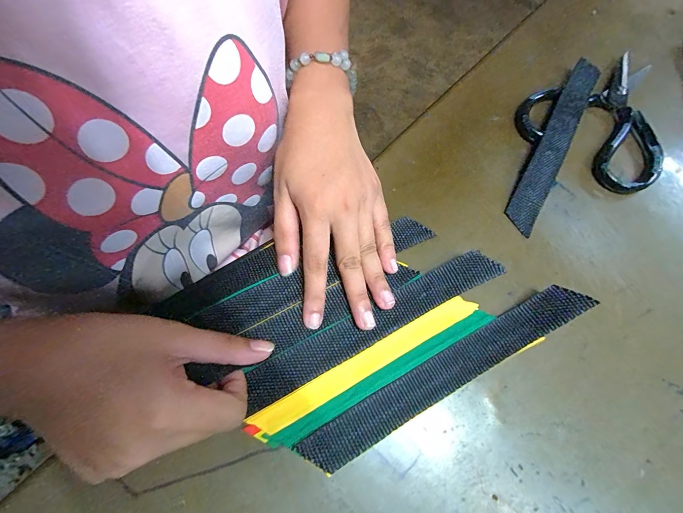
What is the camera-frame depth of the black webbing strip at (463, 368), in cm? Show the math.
Opposite edges: (310, 461), (576, 291)
Physical span across the view ≈ 20.9 cm
Apparent span = sqrt((576 - 310)^2 + (461 - 291)^2) = 316 px
Focal length ≈ 310 px
Distance = focal length * physical span / apparent span = 310 * 20.9 / 316 = 20.5 cm
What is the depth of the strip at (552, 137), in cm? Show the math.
Opposite edges: (589, 62), (514, 226)
Physical span across the view ≈ 17.1 cm
Apparent span = sqrt((589 - 514)^2 + (226 - 62)^2) = 180 px
Distance = focal length * physical span / apparent span = 310 * 17.1 / 180 = 29.4 cm
